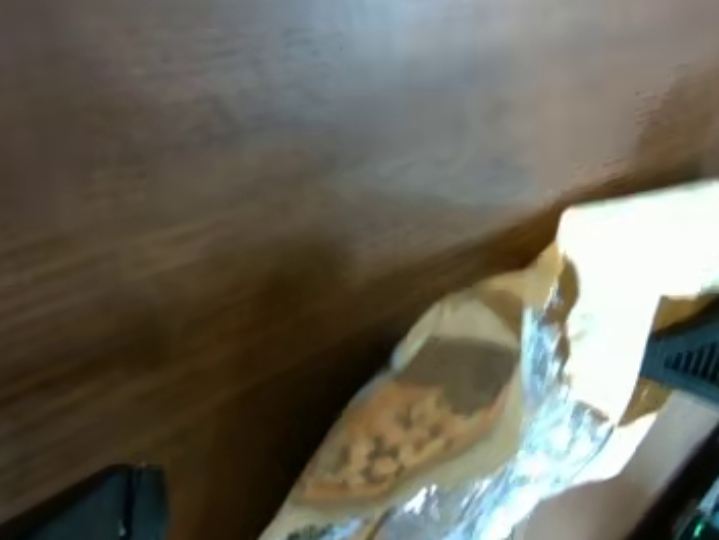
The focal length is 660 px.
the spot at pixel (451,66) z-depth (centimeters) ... 13.7
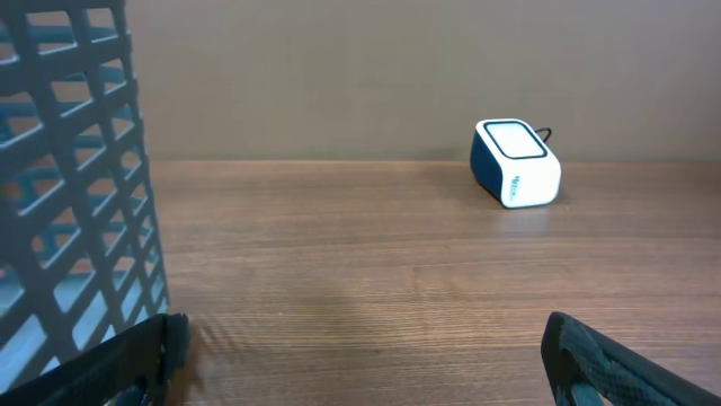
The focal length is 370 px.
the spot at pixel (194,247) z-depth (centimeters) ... 41.1
